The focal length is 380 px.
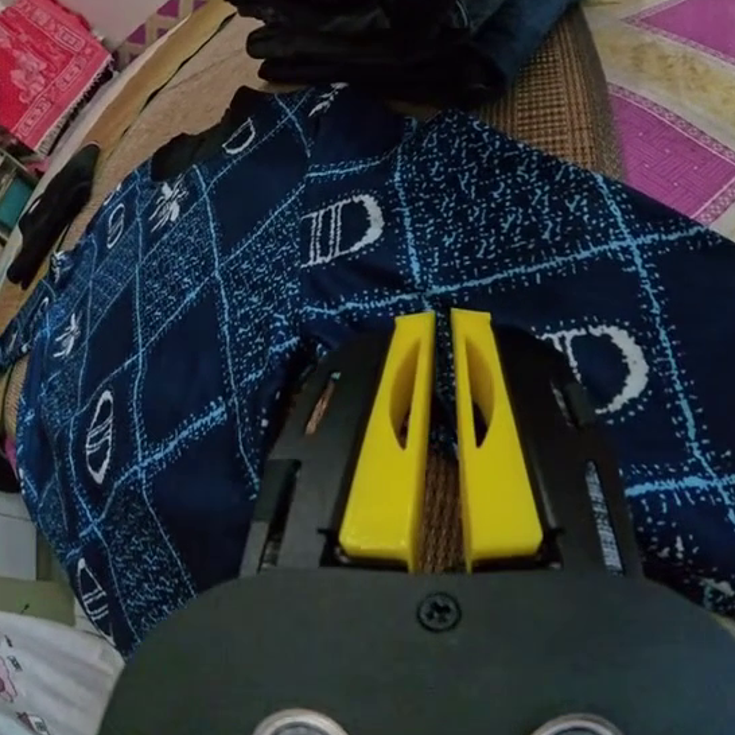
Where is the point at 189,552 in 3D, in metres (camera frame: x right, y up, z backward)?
(-0.113, -0.113, -0.213)

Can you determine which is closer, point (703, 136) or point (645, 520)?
point (645, 520)

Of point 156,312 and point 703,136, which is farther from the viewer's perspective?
point 156,312

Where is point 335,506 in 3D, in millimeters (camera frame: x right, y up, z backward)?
(-7, -26, -71)

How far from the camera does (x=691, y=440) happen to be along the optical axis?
117mm

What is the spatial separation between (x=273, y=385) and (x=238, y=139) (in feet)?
0.94

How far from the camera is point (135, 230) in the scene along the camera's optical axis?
39.9 centimetres

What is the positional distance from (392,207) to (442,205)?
0.100 feet

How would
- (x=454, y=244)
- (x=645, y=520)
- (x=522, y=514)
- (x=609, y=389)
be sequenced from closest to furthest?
(x=522, y=514) → (x=645, y=520) → (x=609, y=389) → (x=454, y=244)

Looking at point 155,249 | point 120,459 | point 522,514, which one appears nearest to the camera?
point 522,514

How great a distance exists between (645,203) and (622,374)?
0.09m

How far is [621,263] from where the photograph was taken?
14.6cm

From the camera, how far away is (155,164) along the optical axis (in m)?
0.43

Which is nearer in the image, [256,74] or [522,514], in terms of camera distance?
[522,514]

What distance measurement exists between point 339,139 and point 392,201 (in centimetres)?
9.3

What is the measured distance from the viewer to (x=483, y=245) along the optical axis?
18.3cm

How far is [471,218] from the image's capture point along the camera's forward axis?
190 millimetres

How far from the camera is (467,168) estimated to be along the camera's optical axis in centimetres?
19.2

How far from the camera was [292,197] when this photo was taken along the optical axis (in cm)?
26.6

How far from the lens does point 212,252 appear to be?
11.79 inches

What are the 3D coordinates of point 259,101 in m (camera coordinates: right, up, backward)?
(-0.131, 0.276, -0.344)

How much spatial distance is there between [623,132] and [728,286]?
0.12 meters

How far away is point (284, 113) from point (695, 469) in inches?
16.12
